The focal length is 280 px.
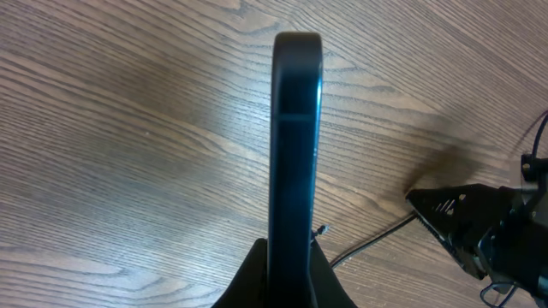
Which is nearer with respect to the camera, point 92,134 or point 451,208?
point 92,134

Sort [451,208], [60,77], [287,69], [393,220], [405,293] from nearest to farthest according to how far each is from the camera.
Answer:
[287,69]
[60,77]
[451,208]
[393,220]
[405,293]

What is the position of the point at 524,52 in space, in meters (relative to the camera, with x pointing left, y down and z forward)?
(-0.308, -0.126, 0.340)

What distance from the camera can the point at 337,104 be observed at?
0.30 m

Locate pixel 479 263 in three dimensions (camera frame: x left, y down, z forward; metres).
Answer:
(-0.189, 0.101, 0.255)

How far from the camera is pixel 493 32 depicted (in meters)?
0.32

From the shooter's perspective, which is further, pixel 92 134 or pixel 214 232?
pixel 214 232

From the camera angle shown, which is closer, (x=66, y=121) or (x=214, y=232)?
(x=66, y=121)

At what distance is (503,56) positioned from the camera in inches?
13.16

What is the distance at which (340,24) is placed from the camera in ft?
0.91

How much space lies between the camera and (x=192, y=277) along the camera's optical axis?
0.30m

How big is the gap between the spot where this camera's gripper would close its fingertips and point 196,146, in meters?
0.20

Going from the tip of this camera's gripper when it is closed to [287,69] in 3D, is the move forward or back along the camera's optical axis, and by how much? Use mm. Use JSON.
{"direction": "back", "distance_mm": 40}

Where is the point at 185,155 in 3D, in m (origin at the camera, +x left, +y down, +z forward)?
(0.087, 0.001, 0.269)

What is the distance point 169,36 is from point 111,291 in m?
0.26

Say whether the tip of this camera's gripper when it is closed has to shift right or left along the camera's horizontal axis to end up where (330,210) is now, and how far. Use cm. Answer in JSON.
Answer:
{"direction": "right", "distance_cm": 6.5}

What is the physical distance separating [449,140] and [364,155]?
119 mm

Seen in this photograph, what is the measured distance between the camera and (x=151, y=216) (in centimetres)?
27.4

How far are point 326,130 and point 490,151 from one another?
0.24m

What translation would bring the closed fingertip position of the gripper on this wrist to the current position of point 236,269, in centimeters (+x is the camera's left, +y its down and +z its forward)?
(4.1, 9.4, 21.4)

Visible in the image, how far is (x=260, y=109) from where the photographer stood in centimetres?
27.8

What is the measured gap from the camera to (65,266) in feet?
0.87

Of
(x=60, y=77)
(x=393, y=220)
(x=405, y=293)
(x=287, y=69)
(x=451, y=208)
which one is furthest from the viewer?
(x=405, y=293)

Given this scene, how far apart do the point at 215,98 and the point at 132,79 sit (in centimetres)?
7.4

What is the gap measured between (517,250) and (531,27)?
276mm

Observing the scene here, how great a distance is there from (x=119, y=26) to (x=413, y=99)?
0.31 meters

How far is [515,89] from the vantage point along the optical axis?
34.9cm
